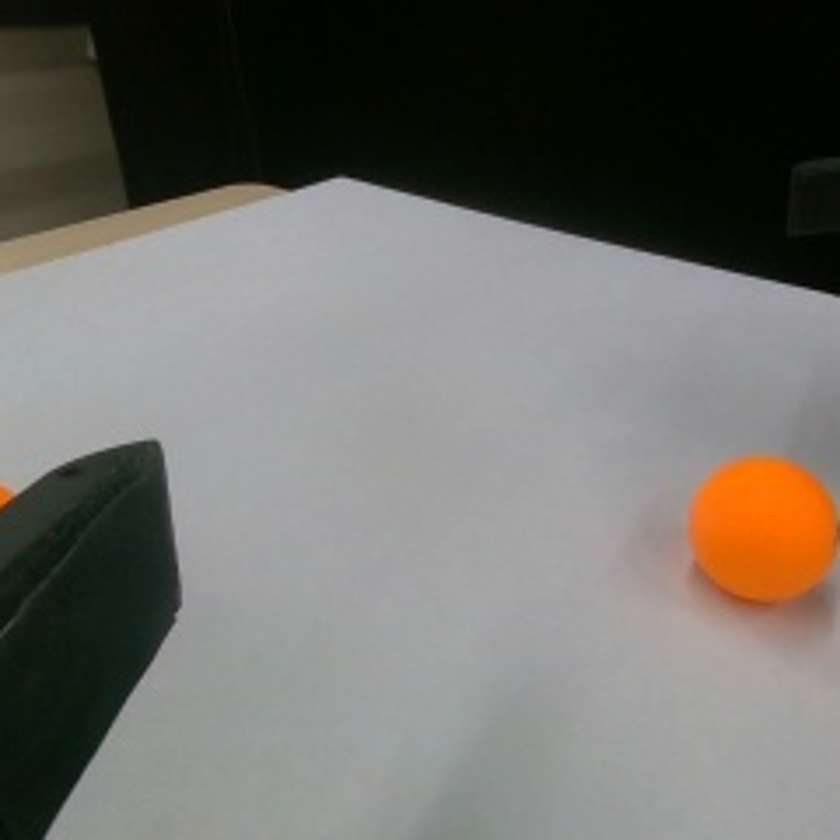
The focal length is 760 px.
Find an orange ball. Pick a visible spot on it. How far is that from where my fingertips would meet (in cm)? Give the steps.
Where the fingertips would meet: at (520, 470), depth ≈ 11.4 cm
Orange ball: at (768, 526), depth ≈ 19.9 cm
Forward = object depth - fingertip depth = 19.9 - 11.4 = 8.5 cm
Right of the fingertips ≈ 7.3 cm
Down from the fingertips ≈ 2.1 cm
Distance = √(forward² + right² + down²) = √(8.5² + 7.3² + 2.1²) = 11.4 cm
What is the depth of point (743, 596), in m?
0.211
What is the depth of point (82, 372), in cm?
30.8
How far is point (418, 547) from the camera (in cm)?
23.2
